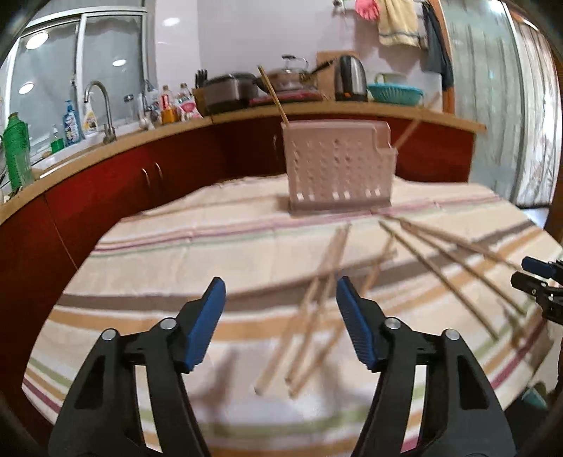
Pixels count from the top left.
<question>Which of these is closer to the viewer: the spot at pixel (341,103) or the spot at pixel (382,235)?</question>
<answer>spot at pixel (382,235)</answer>
<question>Which lies at a shorter distance from the camera: the spot at pixel (377,178) or the spot at pixel (233,147)?</question>
<answer>spot at pixel (377,178)</answer>
<question>Next: the spot at pixel (219,346) or the spot at pixel (172,78), which is closer to the camera?</question>
<answer>spot at pixel (219,346)</answer>
<question>camera to the spot at pixel (214,138) distance pls
Answer in centimetres. Round it.</question>
<answer>92</answer>
